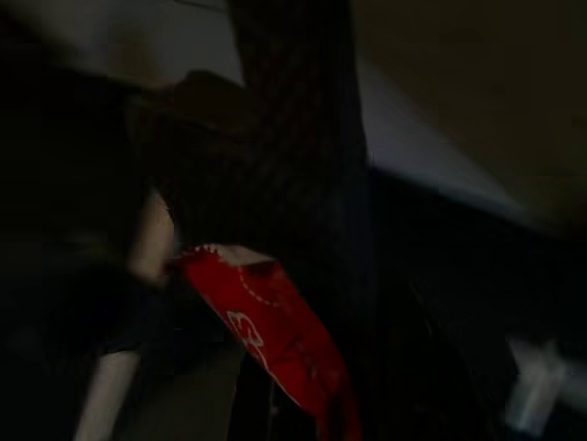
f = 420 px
what depth is the spot at pixel (124, 13) at
33.0 inches
Determine the distance from the spot at pixel (90, 17) to the spot at pixel (543, 363).
40.9 inches
What margin of depth does the spot at pixel (146, 59) have over the spot at pixel (521, 389)?
10.0 inches
Please tell me whether the spot at pixel (90, 17) or the spot at pixel (543, 363) is farther from the camera.
the spot at pixel (90, 17)
Estimate the distance between the camera and the spot at pixel (136, 66).
32.2 inches
From this vantage point, how far off is the spot at pixel (106, 65)?
33.0 inches
